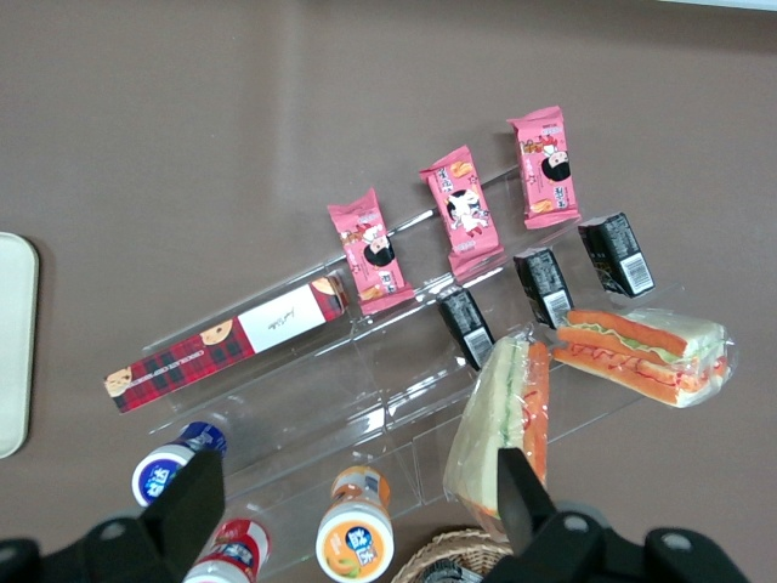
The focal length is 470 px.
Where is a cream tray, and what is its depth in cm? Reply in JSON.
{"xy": [12, 340], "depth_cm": 54.6}
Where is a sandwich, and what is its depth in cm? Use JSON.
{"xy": [644, 352], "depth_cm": 32.5}
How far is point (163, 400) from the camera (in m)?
0.550
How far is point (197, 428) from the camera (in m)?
0.452
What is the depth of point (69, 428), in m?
0.553
